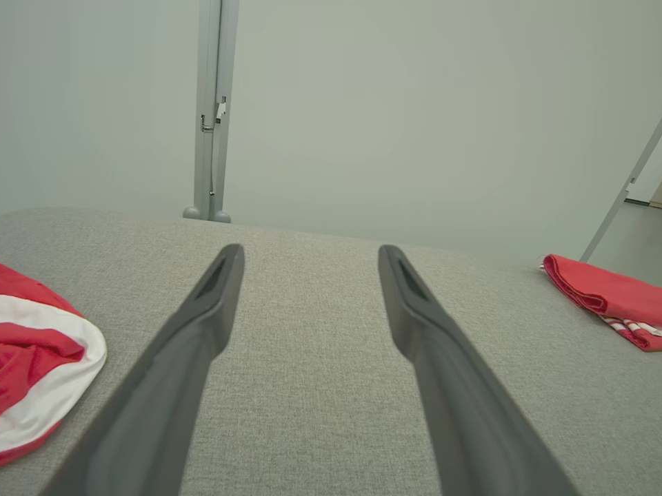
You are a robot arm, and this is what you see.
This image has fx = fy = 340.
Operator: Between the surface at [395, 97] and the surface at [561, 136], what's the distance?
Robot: about 365 mm
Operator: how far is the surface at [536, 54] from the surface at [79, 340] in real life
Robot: about 822 mm
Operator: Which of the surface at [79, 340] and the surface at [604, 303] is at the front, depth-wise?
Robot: the surface at [79, 340]
